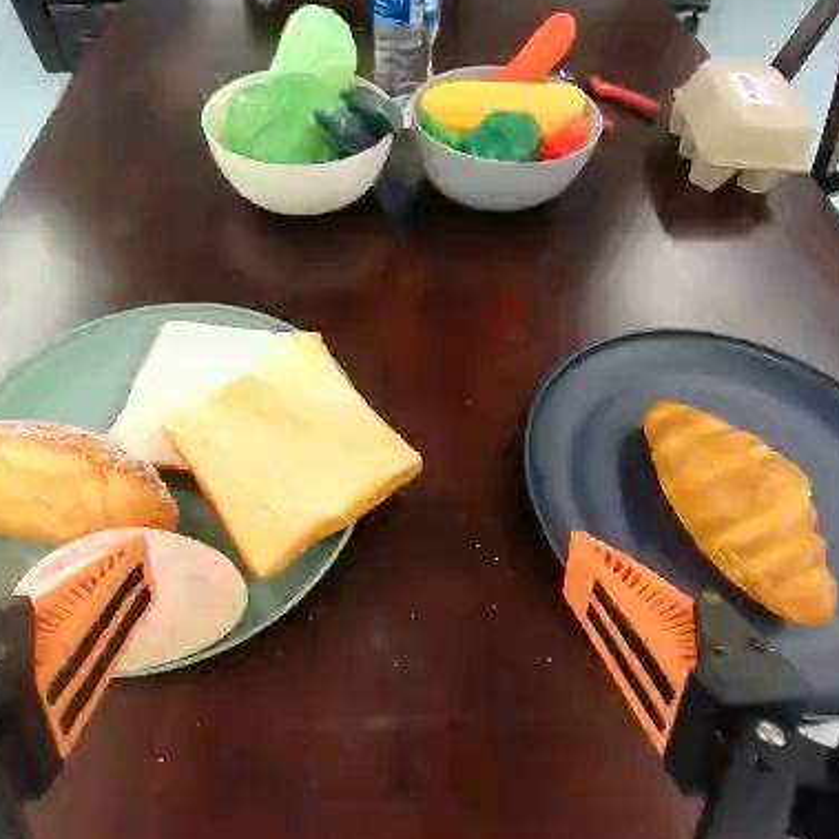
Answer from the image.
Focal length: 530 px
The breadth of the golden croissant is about 2.8 inches.
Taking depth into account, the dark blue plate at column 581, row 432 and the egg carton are 14.0 inches apart.
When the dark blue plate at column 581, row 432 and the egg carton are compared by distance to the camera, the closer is the dark blue plate.
